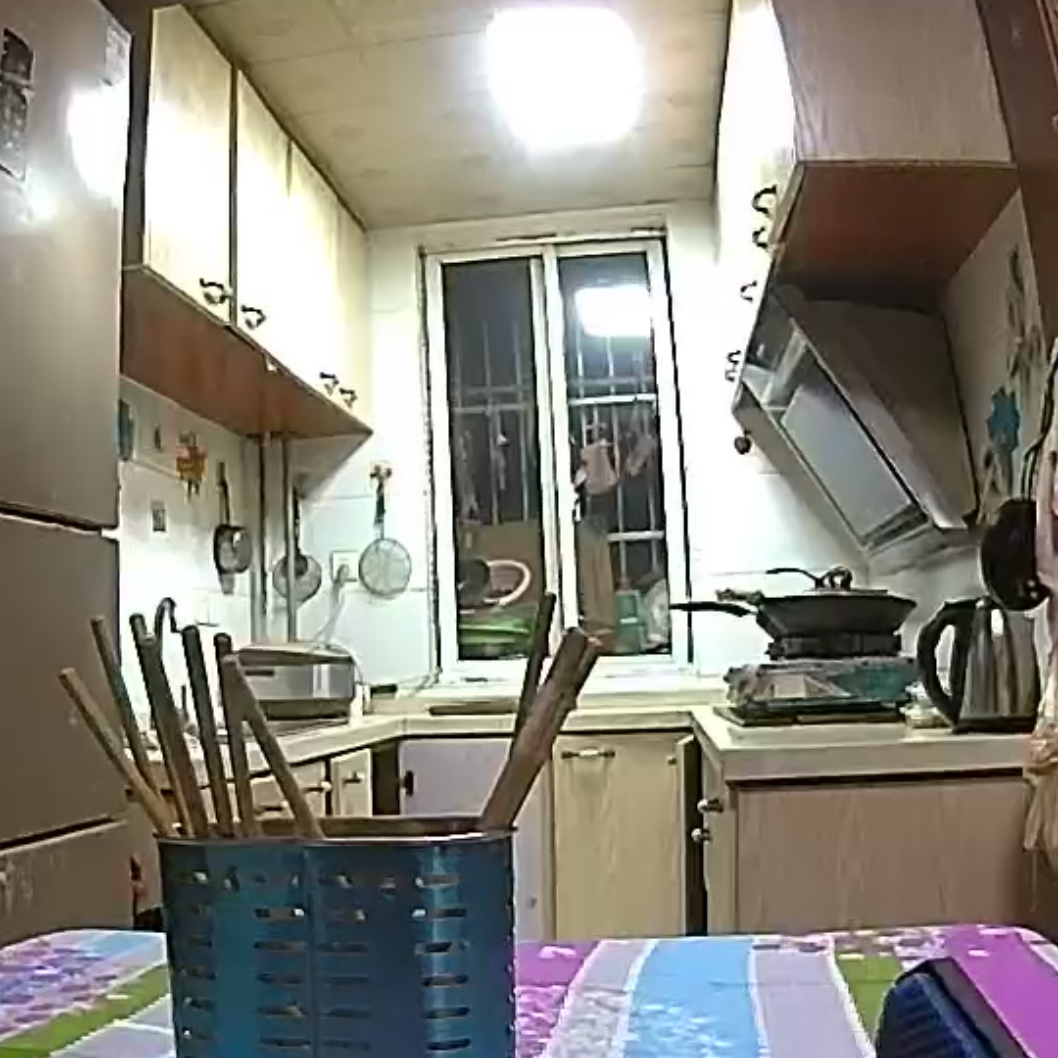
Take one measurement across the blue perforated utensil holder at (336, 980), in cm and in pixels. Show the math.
Real span ≈ 14.1 cm
Edges: (170, 996), (511, 993)
Span in pixels = sqrt((511 - 170)^2 + (996 - 993)^2) = 341 px
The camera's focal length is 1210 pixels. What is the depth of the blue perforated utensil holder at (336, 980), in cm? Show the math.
Distance from the camera = focal length * real span / span in pixels = 1210 * 14.1 / 341 = 50.0 cm
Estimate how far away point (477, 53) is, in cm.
262.4
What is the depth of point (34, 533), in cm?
127.4
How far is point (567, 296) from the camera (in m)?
3.76
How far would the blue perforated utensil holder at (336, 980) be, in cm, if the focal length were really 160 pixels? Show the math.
Distance from the camera = focal length * real span / span in pixels = 160 * 14.1 / 341 = 6.6 cm
